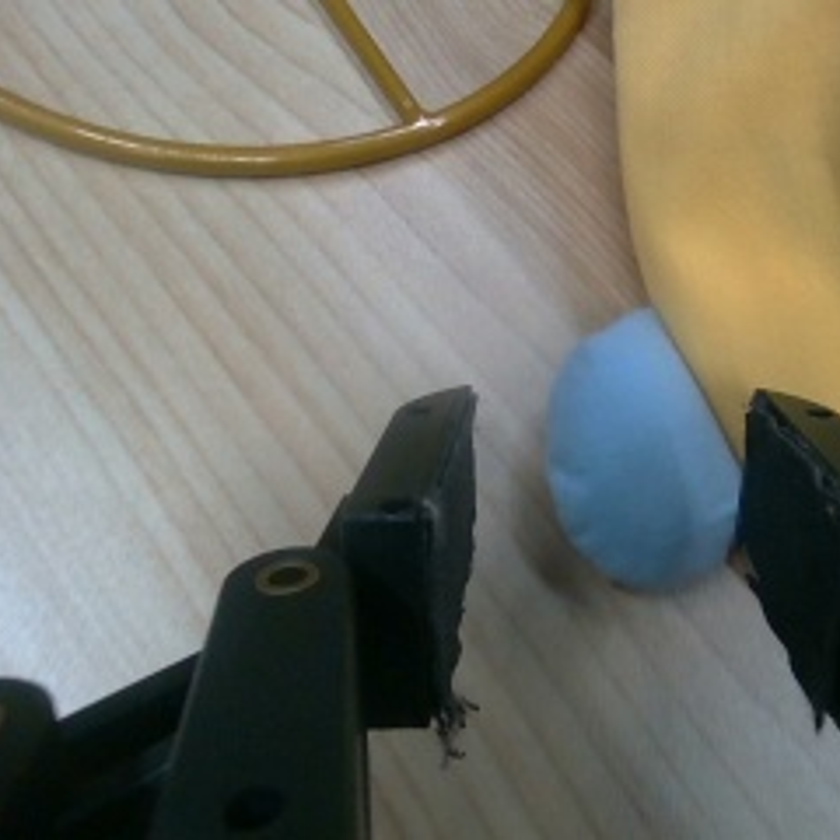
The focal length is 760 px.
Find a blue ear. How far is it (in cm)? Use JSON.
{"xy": [642, 463], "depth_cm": 11.7}
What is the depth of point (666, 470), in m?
0.117
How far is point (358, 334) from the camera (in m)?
0.137
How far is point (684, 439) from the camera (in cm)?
11.9
